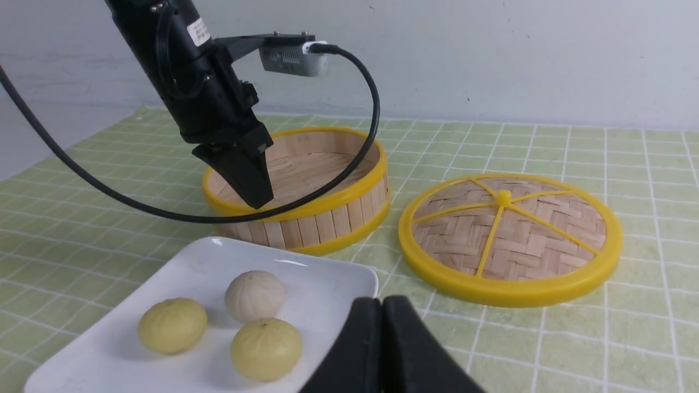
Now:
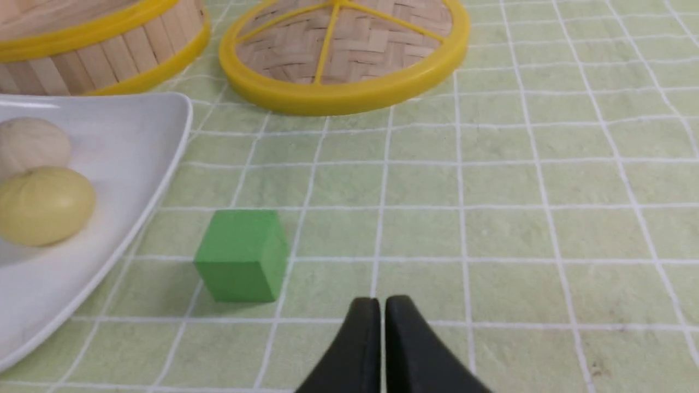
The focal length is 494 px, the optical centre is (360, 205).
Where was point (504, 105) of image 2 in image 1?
[653, 329]
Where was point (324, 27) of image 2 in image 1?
[489, 225]
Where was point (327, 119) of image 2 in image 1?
[485, 308]
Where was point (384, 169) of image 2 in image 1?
[534, 373]
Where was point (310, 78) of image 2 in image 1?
[473, 270]
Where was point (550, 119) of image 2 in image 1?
[697, 354]
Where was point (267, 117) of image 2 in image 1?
[433, 295]
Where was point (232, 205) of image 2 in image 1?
hidden
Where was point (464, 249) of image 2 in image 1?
out of view
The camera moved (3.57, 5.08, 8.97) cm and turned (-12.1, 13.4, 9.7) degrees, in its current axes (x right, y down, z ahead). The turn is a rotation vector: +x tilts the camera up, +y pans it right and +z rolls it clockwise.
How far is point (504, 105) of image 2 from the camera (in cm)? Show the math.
Match in image 1: (653, 329)
Lens distortion: small
Corrected for the turn = (653, 329) rotated by (12.1, -13.4, -9.7) degrees = (516, 180)
Disparity in y = 180 − 105 = 75 px
Pixels from centre = 180 − 205 = -25 px
Depth = (focal length × move down − pixels from centre × move ahead) ÷ disparity = (494 × 5.08 − (-25) × 8.97) ÷ 75 = (2509.52 − (-224.25)) ÷ 75 = 2733.77 ÷ 75 = 36.5 cm
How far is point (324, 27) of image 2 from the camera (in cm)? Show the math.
Match in image 1: (489, 225)
Lens distortion: small
Corrected for the turn = (489, 225) rotated by (12.1, -13.4, -9.7) degrees = (365, 109)
Disparity in y = 109 − 27 = 82 px
Pixels from centre = 109 − 205 = -96 px
Depth = (focal length × move down − pixels from centre × move ahead) ÷ disparity = (494 × 5.08 − (-96) × 8.97) ÷ 82 = (2509.52 − (-861.12)) ÷ 82 = 3370.64 ÷ 82 = 41.1 cm
